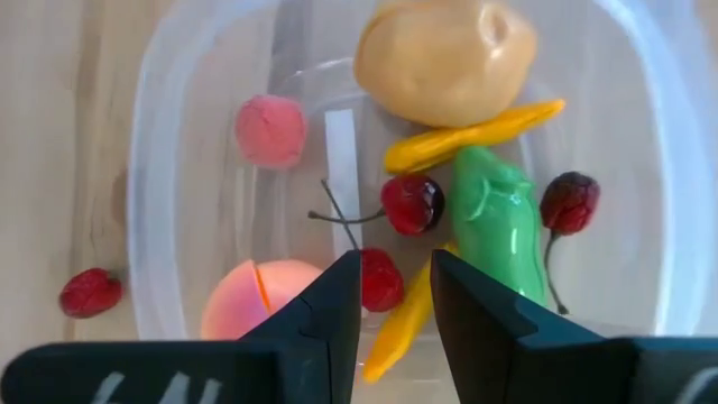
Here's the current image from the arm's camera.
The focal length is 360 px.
Q1. Compute the offset of the pink ball from the fingertips (where they meet when closed) in the camera frame, x right, y down, z forward, in mm.
A1. (-46, -46, 28)

Q2. What is the vector from the point where the gripper's fingertips close together to the green pepper? Camera axes: x right, y down, z forward. Unit: mm.
A2. (32, -10, 8)

Q3. Compute the offset of the thin yellow-orange strip from the fingertips (where they meet when closed) in the camera frame, x right, y down, z forward, in mm.
A3. (30, -43, 26)

